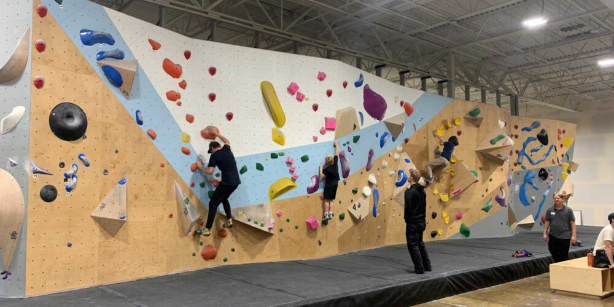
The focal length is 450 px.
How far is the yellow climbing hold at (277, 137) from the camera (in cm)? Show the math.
Endpoints: (278, 127), (278, 144)
Actual size ≈ 24.9 cm
Apparent size = 144 - 127 = 17 px
Distance from the camera = focal length × actual size / apparent size = 450 × 24.9 / 17 = 659.1 cm
